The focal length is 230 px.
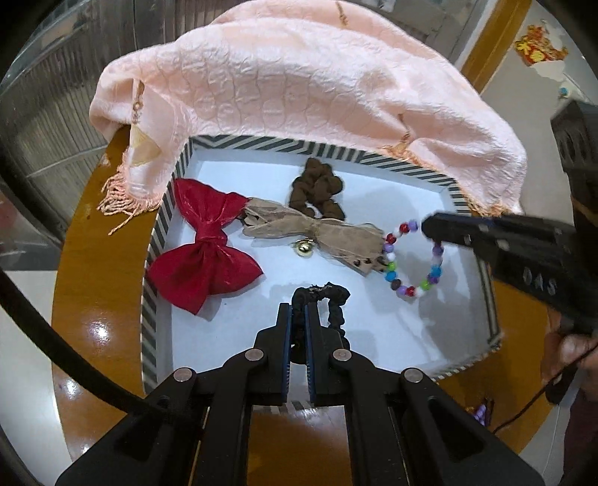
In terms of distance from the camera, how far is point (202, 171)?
0.212 meters

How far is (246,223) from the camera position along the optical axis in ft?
0.615

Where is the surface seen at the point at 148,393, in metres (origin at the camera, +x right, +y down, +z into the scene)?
(-0.096, 0.091, 0.102)

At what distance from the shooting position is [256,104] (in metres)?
0.222

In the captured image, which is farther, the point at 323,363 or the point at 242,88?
the point at 242,88

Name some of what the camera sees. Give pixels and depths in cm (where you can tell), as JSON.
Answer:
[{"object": "striped tray", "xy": [157, 239], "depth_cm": 14.7}, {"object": "bead bracelet", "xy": [415, 261]}, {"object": "burlap bow", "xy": [318, 232], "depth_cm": 18.6}, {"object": "black scrunchie", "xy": [332, 297], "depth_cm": 15.1}]

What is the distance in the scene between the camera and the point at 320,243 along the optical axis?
18.9 cm

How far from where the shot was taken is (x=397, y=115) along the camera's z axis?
0.875ft

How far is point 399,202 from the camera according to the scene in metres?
0.250

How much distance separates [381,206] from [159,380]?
265mm

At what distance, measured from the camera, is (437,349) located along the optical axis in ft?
0.612

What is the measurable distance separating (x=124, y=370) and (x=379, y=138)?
40.1 cm

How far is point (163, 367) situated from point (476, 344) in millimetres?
315

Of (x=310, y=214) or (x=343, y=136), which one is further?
(x=343, y=136)

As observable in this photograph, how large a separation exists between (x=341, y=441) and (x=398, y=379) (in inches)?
5.32

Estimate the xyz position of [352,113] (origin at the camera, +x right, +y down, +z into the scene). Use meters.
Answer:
(0.065, -0.169, 0.240)

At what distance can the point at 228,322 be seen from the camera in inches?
6.47

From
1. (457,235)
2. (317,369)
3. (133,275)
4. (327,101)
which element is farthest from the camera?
(327,101)
